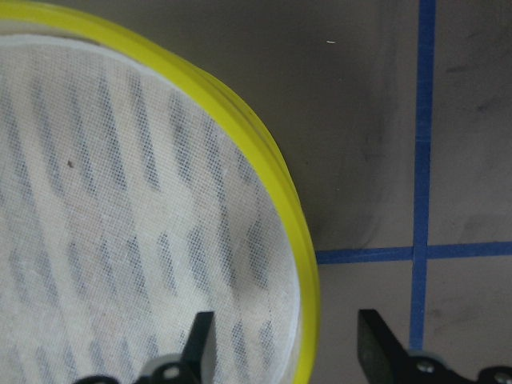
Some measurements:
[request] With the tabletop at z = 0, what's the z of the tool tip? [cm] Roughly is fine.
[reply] About 10cm.
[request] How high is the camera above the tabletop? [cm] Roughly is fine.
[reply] About 24cm.
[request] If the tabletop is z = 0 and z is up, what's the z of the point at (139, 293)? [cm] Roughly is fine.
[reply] About 8cm.
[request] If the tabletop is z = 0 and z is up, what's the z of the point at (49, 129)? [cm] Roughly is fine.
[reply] About 8cm.
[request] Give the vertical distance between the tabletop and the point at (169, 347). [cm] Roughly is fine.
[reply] About 8cm.
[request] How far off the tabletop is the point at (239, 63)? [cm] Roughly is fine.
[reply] About 0cm.
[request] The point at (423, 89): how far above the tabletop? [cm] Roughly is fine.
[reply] About 0cm.
